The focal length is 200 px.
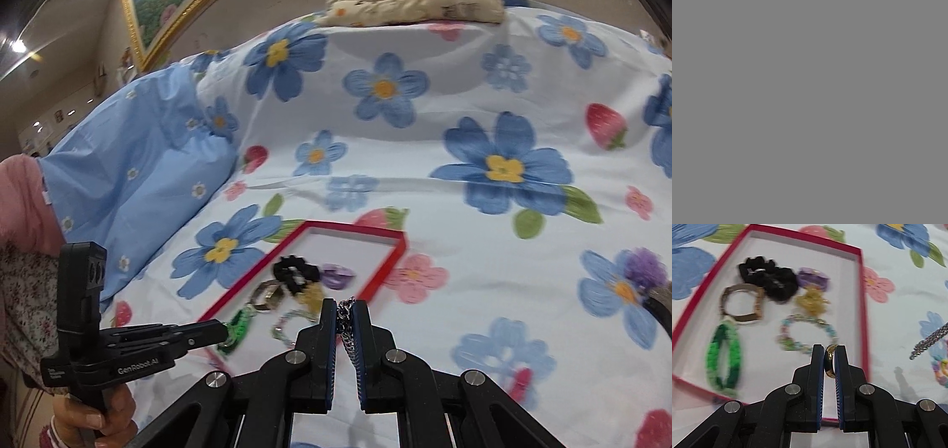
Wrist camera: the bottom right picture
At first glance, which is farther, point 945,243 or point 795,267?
point 945,243

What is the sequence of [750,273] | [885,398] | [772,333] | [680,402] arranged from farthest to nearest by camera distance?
[750,273] > [772,333] > [680,402] > [885,398]

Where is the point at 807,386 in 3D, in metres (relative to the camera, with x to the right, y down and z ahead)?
(-0.002, 0.023, 0.089)

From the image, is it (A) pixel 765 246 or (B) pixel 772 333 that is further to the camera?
(A) pixel 765 246

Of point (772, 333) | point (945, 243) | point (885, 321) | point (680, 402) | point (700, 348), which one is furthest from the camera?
point (945, 243)

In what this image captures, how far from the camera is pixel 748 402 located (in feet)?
0.61

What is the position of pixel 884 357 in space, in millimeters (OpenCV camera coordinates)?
(98, 31, 247)

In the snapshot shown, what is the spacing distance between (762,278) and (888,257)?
273 millimetres

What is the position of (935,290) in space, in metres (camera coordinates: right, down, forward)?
(0.270, -0.089, 0.356)

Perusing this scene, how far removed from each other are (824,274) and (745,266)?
11.9cm

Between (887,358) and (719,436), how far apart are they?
0.23 m

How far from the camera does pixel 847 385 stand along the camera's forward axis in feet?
0.28

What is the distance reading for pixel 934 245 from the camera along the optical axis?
454 mm

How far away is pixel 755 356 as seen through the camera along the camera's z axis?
0.21 m

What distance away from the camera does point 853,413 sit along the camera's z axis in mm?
72

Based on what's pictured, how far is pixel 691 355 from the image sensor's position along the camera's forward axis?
0.633 ft

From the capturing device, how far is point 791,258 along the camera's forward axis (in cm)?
30.8

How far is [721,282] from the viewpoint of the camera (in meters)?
0.25

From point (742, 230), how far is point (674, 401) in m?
0.28

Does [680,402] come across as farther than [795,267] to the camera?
No

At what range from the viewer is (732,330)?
211 mm

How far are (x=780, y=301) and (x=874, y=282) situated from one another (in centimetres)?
17.2

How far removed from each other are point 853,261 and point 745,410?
0.33 metres
